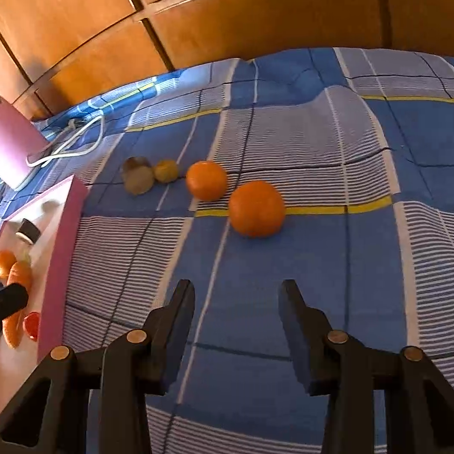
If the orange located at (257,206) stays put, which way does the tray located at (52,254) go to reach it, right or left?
right

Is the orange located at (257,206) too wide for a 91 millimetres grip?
Nope

